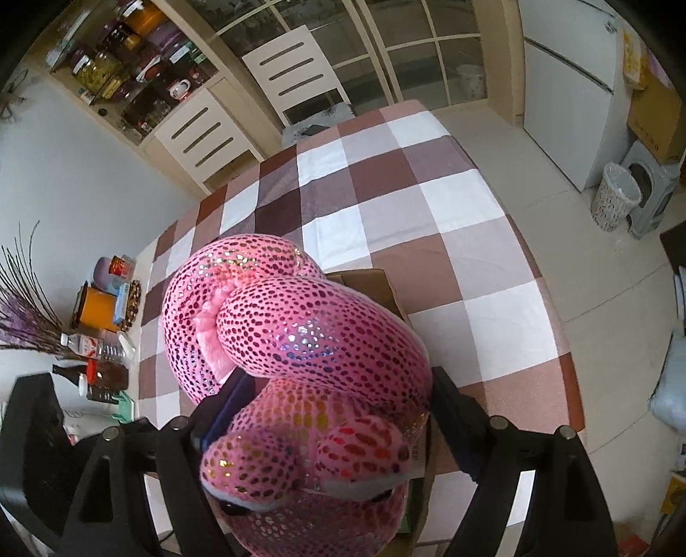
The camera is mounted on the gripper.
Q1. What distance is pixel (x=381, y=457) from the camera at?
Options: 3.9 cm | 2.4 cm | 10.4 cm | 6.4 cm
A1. 6.4 cm

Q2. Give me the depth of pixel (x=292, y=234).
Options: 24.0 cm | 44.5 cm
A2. 44.5 cm

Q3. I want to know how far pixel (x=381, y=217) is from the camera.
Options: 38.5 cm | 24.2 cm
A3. 38.5 cm

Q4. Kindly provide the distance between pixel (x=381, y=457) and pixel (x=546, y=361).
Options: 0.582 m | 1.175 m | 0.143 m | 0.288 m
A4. 0.288 m

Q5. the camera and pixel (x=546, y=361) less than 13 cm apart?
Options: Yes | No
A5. No

